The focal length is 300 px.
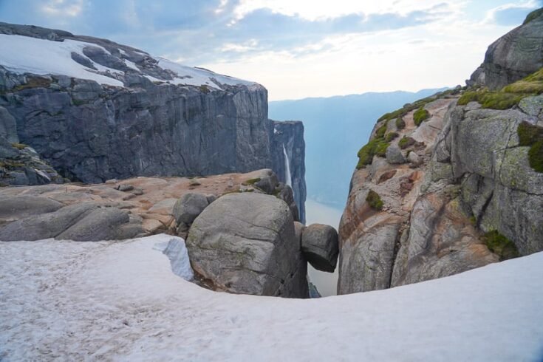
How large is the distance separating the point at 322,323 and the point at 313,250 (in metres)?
14.4

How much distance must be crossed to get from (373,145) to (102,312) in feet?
97.2

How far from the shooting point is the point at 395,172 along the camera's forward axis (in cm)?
2533

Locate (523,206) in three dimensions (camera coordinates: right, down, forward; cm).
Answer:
(1089, 110, 1286)

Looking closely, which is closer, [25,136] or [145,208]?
[145,208]

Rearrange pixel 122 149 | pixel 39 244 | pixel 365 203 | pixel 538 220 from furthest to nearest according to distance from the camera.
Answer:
pixel 122 149
pixel 365 203
pixel 39 244
pixel 538 220

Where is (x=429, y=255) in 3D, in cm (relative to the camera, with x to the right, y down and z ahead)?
(847, 402, 1595)

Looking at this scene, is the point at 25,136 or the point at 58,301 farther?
the point at 25,136

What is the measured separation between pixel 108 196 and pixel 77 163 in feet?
159

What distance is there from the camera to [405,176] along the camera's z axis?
2434 centimetres

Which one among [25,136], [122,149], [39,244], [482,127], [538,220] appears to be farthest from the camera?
[122,149]

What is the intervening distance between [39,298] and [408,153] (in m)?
28.1

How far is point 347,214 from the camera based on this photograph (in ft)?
81.5

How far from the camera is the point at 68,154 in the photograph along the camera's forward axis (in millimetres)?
67125

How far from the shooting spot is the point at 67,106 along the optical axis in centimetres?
6494

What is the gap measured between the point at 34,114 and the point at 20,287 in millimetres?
63198

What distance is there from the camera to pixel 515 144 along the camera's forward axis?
13.8 meters

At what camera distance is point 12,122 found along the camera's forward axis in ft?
186

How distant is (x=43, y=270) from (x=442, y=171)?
24.1 meters

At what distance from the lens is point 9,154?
38.9m

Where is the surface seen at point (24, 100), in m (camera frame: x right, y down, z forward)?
(-50.30, -16.49, 60.66)

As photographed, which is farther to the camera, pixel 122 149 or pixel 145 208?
pixel 122 149

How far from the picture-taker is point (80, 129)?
221 ft
